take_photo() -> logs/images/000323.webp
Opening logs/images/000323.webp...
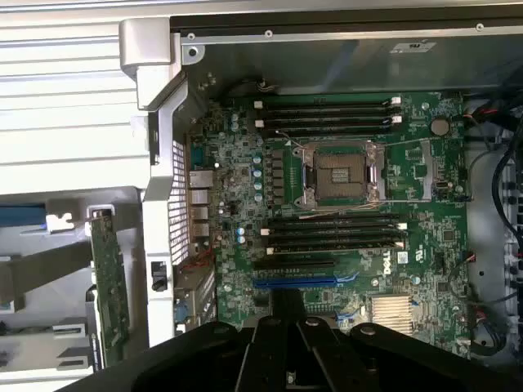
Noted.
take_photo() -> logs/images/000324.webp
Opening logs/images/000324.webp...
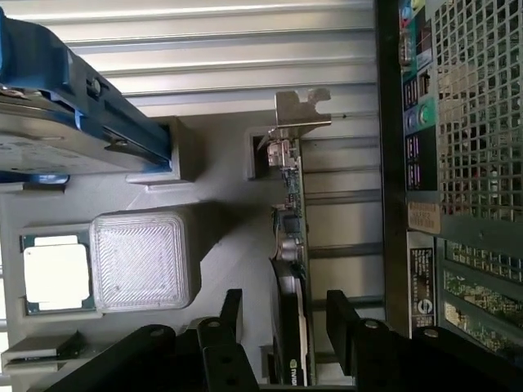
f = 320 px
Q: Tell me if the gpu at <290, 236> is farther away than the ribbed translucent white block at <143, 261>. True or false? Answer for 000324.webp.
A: True
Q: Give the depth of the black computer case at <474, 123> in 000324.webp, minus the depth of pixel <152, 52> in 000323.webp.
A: -5.8 cm
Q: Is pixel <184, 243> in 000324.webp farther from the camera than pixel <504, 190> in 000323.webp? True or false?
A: False
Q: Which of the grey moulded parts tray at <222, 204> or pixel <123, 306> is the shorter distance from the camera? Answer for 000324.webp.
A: Pixel <123, 306>
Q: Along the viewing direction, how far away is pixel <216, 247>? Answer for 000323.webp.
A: 35.6 cm
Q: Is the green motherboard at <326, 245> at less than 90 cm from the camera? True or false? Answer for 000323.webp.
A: True
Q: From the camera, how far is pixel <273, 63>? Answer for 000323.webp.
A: 27.3 cm
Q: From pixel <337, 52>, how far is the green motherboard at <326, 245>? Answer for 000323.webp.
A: 19.5 cm
